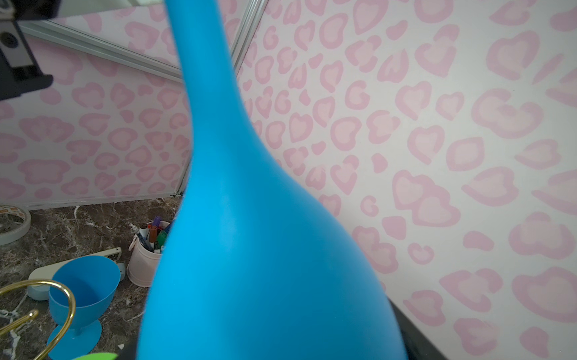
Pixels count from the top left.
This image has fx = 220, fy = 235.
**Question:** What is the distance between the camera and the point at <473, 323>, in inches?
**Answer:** 15.4 inches

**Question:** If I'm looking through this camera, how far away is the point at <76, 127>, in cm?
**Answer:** 51.8 centimetres

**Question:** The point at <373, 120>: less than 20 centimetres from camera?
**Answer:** no

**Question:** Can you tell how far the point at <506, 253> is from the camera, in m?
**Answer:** 0.366 metres

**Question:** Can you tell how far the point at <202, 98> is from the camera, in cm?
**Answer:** 4.4 centimetres

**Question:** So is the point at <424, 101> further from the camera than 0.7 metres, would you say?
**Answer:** no

